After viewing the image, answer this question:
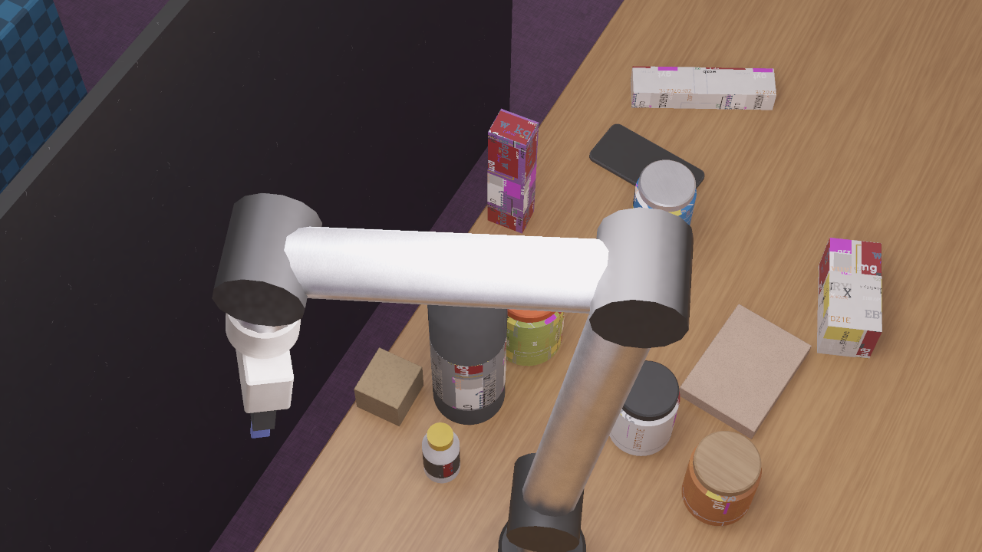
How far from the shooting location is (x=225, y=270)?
120.0cm

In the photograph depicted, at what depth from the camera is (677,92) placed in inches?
79.63

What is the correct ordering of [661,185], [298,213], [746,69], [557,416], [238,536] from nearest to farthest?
[298,213] < [557,416] < [661,185] < [746,69] < [238,536]

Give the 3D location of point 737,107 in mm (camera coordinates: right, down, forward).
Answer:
(336, -230, 2048)

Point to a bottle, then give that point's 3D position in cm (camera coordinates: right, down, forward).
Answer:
[441,453], at (-5.6, 20.2, 171.1)

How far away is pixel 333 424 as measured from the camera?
2722mm

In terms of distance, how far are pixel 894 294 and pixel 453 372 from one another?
1.963 ft

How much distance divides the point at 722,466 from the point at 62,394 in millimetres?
815

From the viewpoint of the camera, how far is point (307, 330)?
255.7 centimetres

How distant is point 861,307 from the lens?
1813 mm

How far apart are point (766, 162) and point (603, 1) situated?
1306 millimetres

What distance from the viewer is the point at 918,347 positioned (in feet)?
6.124

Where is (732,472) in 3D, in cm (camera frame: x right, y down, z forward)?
(26.9, 21.9, 167.2)

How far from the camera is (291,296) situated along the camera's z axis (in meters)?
1.200

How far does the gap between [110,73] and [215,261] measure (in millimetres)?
476

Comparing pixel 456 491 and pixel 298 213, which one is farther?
pixel 456 491

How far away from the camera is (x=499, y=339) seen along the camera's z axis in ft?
5.444
